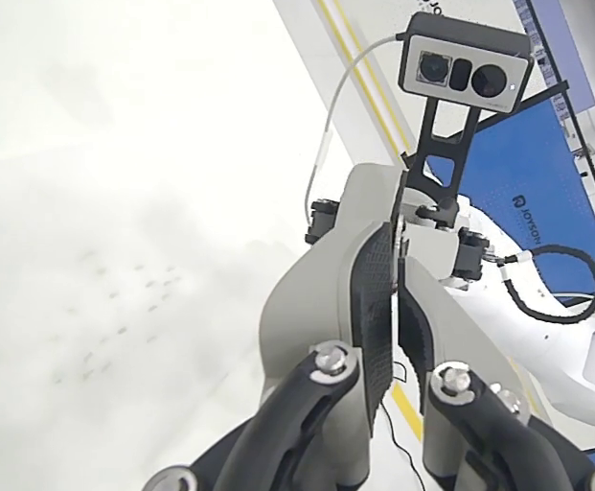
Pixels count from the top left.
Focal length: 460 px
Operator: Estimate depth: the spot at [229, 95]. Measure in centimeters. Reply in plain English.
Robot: The spot at [229, 95] appears at a camera distance of 53.8 cm.
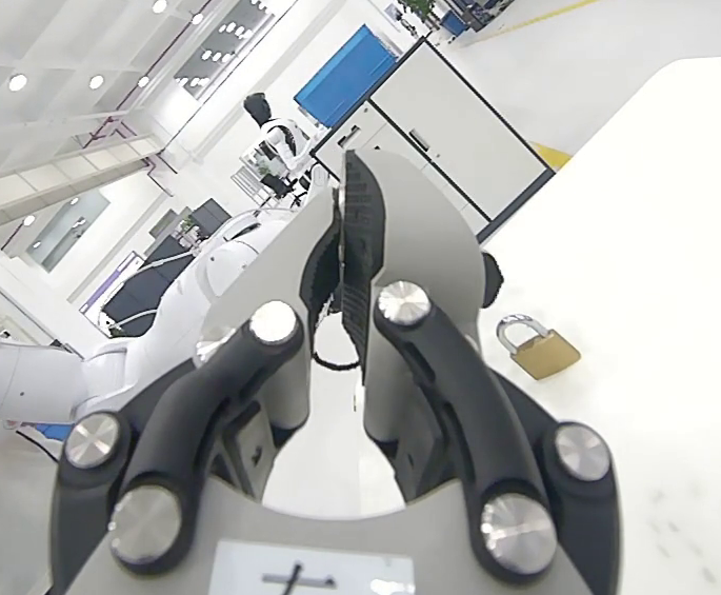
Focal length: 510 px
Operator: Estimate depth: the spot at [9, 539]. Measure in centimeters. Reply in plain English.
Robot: The spot at [9, 539] appears at a camera distance of 93.2 cm.
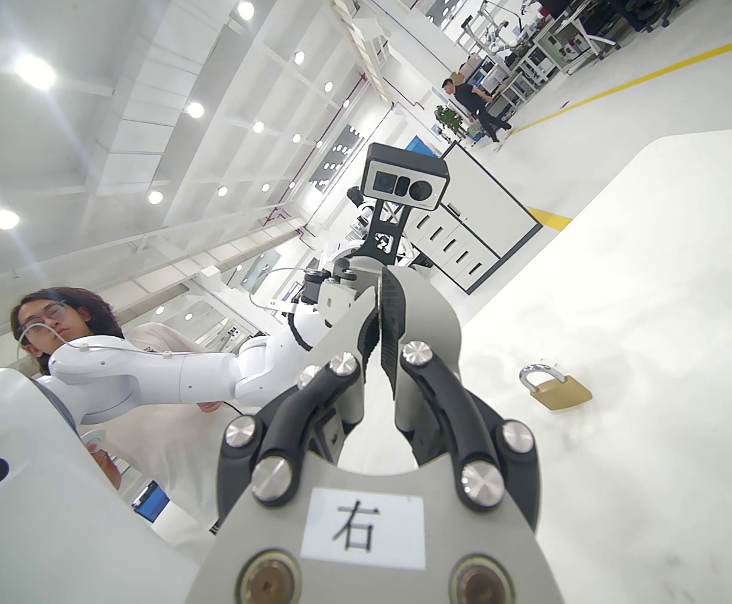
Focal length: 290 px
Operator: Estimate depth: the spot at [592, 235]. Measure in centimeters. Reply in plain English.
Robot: The spot at [592, 235] appears at a camera distance of 37.6 cm.
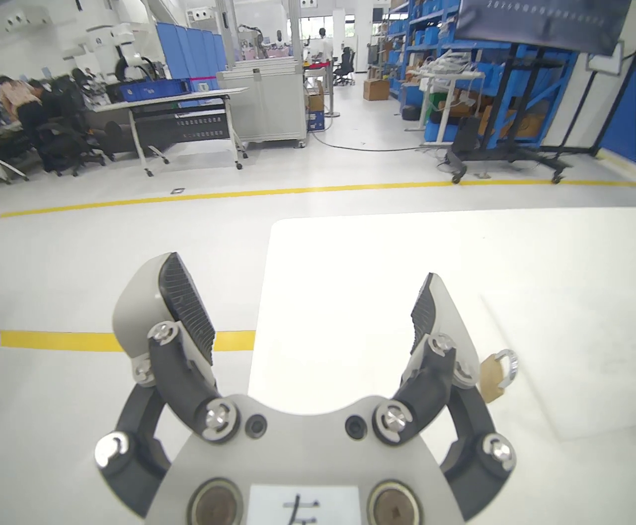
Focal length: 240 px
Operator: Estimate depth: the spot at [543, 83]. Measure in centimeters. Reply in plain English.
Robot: The spot at [543, 83] appears at a camera distance of 200.5 cm.
